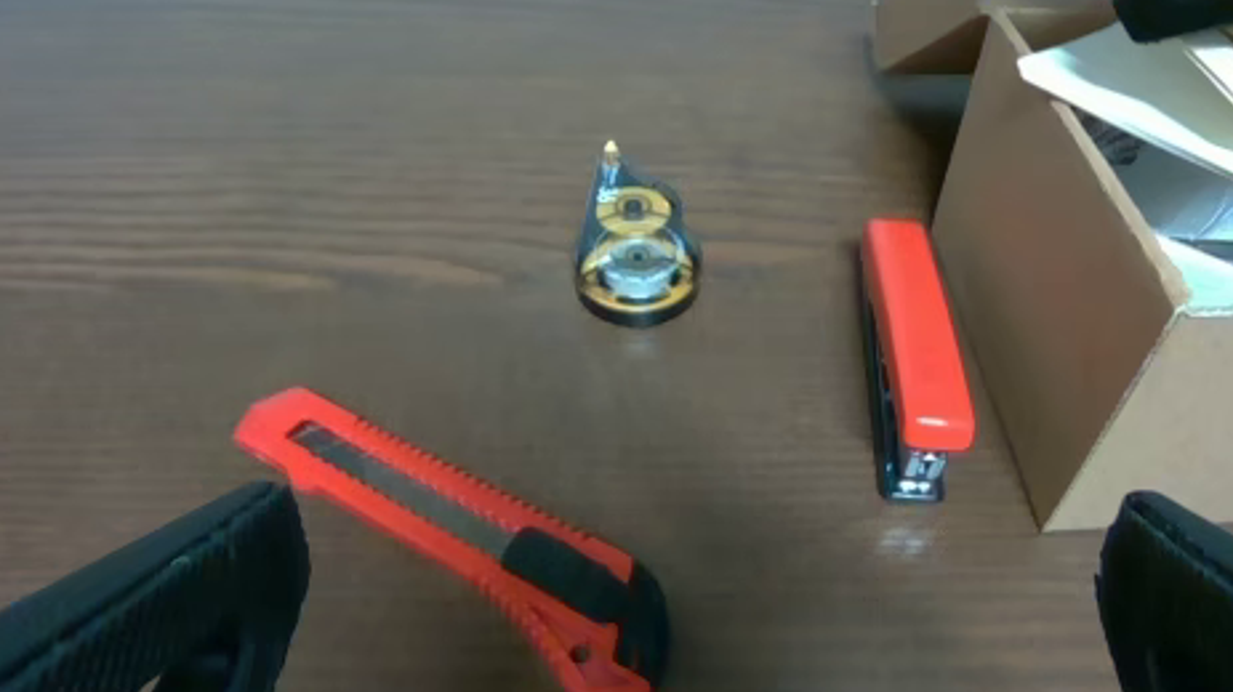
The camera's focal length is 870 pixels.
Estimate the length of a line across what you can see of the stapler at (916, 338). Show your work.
Actual span ≈ 9.5 cm
Endpoints: (906, 222), (930, 500)
Span in pixels = sqrt((930 - 906)^2 + (500 - 222)^2) = 279 px
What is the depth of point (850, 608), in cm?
23.6
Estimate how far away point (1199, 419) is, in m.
0.218
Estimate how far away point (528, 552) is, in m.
0.231
